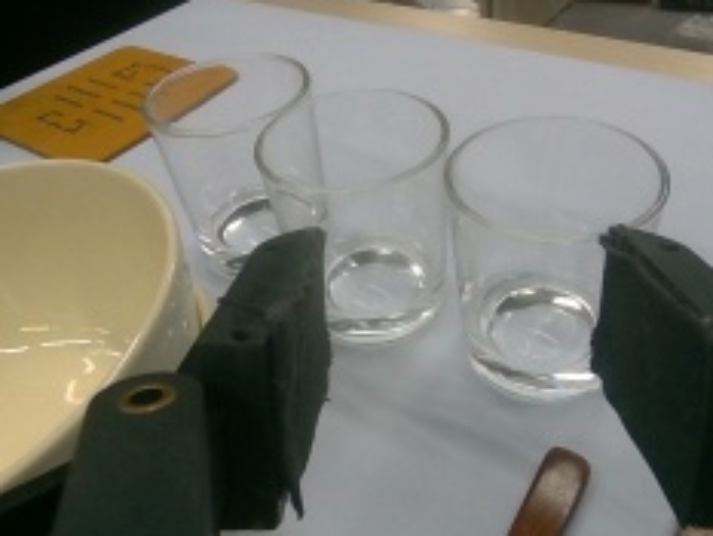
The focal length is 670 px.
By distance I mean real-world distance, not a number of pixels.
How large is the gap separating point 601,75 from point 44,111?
0.39m

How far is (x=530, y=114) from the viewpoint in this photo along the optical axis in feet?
1.33

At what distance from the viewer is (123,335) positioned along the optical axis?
0.22m

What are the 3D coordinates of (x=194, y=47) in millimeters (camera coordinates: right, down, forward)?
(-132, -181, 548)

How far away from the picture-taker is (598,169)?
0.24 meters

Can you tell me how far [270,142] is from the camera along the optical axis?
25.9 cm

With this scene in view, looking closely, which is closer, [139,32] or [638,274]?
[638,274]

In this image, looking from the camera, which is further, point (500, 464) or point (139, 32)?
point (139, 32)

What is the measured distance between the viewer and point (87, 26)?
1.11 meters

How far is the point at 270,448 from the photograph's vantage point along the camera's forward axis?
0.07 meters

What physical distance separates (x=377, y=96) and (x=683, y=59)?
0.33 metres

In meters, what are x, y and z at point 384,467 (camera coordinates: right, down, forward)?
(0.010, 0.070, 0.239)

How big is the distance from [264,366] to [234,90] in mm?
272

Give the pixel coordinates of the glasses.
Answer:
(552, 271)

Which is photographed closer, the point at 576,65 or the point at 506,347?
the point at 506,347

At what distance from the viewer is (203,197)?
0.963 ft

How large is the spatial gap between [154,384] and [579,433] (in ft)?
0.67

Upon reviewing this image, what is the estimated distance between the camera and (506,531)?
0.22 metres
